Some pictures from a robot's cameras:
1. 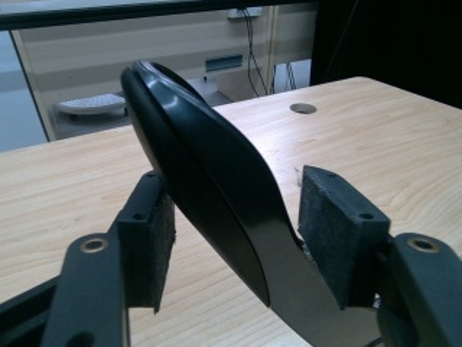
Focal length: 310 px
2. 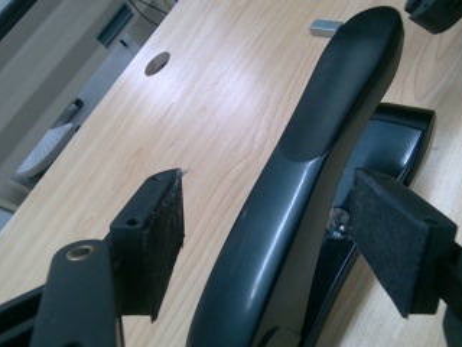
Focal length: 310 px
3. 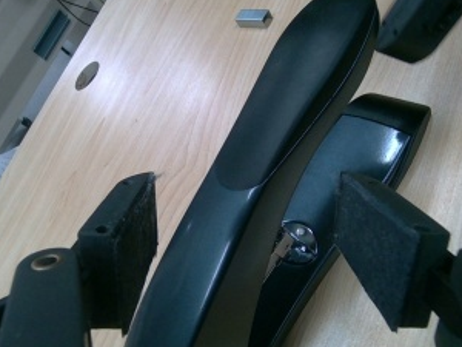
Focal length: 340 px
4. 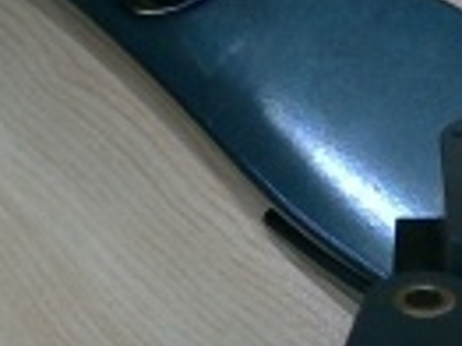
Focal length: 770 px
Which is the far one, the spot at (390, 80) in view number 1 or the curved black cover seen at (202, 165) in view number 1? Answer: the spot at (390, 80) in view number 1
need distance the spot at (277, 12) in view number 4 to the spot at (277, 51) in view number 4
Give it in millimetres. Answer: roughly 8mm
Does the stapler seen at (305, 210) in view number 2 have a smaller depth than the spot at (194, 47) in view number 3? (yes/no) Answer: yes
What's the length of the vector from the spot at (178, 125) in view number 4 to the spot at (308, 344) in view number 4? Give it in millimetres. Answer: roughly 51mm
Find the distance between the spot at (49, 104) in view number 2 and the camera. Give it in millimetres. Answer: roughly 1344mm
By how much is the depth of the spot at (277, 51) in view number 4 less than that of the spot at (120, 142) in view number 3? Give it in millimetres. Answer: 213mm
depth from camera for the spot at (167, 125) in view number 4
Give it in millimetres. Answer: roughly 155mm
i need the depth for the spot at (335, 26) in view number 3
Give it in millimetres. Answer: roughly 129mm
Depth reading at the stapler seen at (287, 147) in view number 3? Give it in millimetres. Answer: roughly 125mm
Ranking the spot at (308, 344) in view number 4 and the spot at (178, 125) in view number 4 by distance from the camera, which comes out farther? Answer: the spot at (178, 125) in view number 4
